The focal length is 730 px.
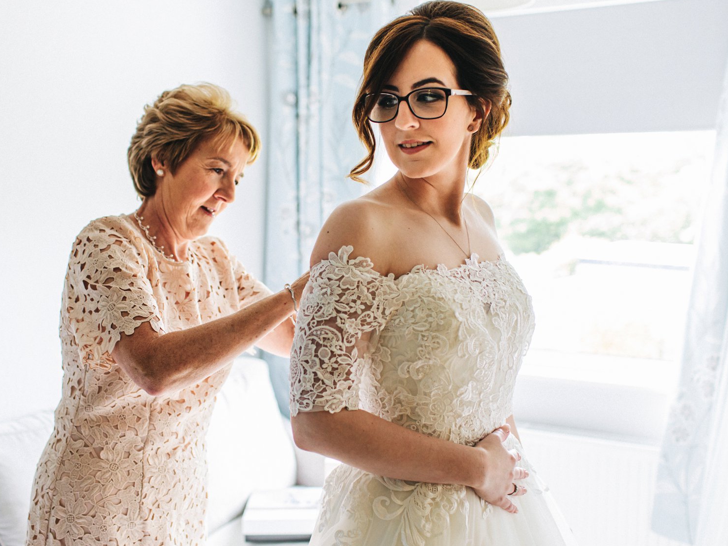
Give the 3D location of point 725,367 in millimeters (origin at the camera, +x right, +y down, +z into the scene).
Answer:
(1321, 346, 2705)

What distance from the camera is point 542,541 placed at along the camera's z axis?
1.16m

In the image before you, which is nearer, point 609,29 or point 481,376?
point 481,376

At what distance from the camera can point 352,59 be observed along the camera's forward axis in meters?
3.41

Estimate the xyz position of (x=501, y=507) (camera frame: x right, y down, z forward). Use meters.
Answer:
(0.21, 0.36, 1.14)

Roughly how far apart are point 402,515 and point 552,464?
210 centimetres

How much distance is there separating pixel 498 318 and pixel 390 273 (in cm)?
21

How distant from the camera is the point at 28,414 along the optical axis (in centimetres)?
234

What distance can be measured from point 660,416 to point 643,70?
1.41 metres

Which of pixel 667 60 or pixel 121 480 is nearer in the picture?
pixel 121 480

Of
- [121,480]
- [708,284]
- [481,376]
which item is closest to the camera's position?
[481,376]

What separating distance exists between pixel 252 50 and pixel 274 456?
75.2 inches

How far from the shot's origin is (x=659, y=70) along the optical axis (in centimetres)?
297

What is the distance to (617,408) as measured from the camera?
3.06m

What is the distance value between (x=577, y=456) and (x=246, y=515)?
4.38 ft

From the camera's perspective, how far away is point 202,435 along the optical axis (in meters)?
1.56

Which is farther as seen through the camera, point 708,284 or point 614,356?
point 614,356

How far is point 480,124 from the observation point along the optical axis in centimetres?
122

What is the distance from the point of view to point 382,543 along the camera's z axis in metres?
1.05

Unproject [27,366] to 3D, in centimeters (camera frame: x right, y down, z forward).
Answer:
(-112, 31, 237)

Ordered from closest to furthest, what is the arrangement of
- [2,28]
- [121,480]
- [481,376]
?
[481,376] < [121,480] < [2,28]

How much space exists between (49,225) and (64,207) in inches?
3.6

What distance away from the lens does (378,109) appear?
115 centimetres
